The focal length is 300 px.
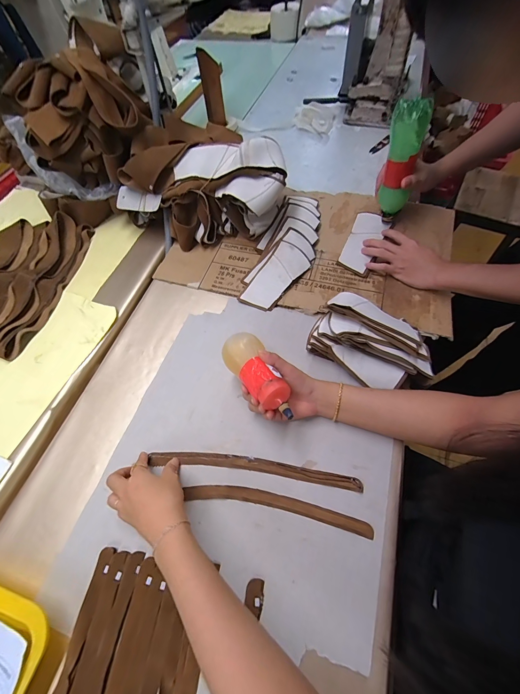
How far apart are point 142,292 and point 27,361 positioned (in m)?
0.240

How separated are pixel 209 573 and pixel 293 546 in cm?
13.8

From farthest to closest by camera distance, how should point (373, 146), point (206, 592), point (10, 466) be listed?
point (373, 146) > point (10, 466) > point (206, 592)

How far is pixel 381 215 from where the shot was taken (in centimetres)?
65.8

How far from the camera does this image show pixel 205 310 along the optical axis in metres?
0.595

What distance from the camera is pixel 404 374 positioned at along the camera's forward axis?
47.3 cm

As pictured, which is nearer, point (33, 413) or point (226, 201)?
point (33, 413)

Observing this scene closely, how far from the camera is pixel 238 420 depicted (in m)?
0.480

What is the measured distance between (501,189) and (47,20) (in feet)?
4.173

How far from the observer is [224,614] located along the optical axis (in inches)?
10.73

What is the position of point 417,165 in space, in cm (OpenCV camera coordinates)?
(30.1, -34.6, 57.6)

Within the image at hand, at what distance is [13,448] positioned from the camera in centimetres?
46.9

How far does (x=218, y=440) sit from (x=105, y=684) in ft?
0.937

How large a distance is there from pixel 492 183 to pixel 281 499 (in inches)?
44.07

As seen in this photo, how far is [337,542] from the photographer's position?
1.291 ft

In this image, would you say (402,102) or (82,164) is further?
(82,164)

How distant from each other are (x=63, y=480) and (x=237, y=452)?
26.5 centimetres

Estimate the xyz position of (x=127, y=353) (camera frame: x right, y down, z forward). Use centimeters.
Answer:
(-24.5, 1.3, 55.7)

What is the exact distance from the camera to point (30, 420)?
19.09 inches

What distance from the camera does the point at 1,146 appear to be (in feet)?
2.470

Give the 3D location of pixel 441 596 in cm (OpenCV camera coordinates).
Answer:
(21.5, 29.6, 35.8)

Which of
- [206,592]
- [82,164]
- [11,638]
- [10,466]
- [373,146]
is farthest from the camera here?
[373,146]

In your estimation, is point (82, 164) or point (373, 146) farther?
point (373, 146)
